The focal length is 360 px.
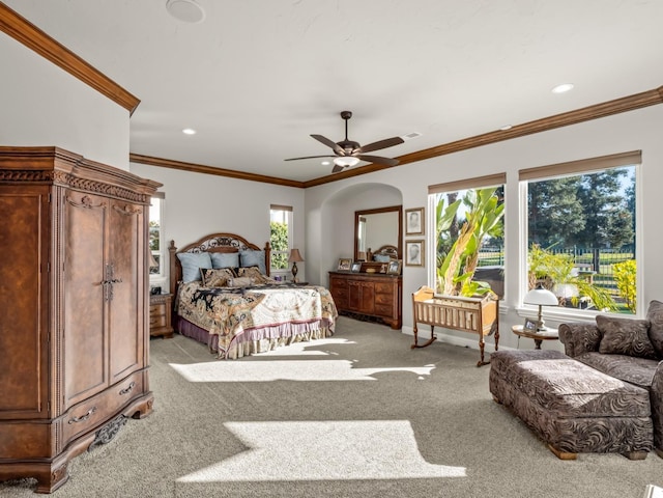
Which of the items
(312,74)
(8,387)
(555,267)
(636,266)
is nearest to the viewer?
(8,387)

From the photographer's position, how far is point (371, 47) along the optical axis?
257cm

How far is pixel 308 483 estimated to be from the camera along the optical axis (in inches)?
79.4

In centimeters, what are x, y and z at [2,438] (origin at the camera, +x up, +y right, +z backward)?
(-103, -179, -197)

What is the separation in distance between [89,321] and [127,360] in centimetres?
51

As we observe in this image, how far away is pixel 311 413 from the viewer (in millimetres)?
2887

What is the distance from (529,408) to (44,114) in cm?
402

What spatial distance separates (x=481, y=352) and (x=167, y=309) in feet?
14.2

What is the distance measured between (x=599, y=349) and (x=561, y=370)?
76 centimetres

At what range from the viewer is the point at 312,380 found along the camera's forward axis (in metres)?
3.61

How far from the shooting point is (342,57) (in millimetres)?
2707

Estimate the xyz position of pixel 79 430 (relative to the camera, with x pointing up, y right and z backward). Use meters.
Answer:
(-1.09, -1.53, -2.20)

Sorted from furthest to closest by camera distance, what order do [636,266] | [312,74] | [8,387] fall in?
[636,266], [312,74], [8,387]

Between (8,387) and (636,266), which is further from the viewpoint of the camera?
(636,266)

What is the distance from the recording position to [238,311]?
14.7 feet

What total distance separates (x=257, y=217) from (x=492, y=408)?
527cm

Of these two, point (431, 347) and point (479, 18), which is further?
point (431, 347)

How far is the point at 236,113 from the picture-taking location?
3.83m

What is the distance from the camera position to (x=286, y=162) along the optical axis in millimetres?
5910

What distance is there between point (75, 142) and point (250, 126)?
183 cm

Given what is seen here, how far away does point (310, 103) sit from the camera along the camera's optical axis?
3525 millimetres

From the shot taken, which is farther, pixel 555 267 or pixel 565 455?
pixel 555 267

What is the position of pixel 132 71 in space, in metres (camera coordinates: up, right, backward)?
(1.42, -1.60, -2.90)
